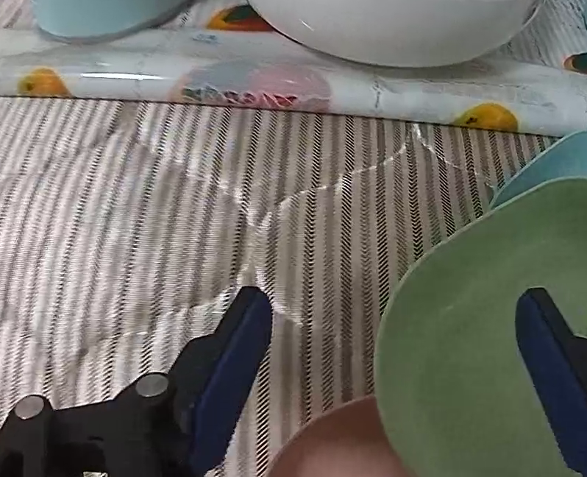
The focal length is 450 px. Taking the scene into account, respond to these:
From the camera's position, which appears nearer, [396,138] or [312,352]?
[312,352]

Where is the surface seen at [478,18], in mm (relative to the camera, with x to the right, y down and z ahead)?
(77, -95, 166)

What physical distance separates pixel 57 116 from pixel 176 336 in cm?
14.3

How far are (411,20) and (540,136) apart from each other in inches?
4.44

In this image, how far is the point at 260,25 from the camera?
0.833 ft

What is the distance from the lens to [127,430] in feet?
0.245

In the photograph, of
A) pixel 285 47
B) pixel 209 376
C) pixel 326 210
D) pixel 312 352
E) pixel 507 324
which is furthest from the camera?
pixel 285 47

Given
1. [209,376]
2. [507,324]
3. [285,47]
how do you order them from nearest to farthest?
[209,376] < [507,324] < [285,47]

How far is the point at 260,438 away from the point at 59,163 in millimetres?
163

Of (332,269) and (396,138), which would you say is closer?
(332,269)

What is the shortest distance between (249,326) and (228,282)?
0.085m

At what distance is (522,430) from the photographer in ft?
0.422

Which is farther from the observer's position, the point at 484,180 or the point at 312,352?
the point at 484,180

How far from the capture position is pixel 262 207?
20.4 centimetres

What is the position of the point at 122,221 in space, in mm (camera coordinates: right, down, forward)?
(-80, -6, 199)

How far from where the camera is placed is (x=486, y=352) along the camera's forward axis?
14.0 cm

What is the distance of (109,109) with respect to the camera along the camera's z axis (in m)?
0.228

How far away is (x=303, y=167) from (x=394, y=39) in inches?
2.88

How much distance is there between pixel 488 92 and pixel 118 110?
199 millimetres

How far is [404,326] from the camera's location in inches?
5.01

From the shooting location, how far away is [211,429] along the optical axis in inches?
3.24

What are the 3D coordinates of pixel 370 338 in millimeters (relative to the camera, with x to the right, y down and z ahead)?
(29, 40, 177)

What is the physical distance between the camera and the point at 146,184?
20.8cm
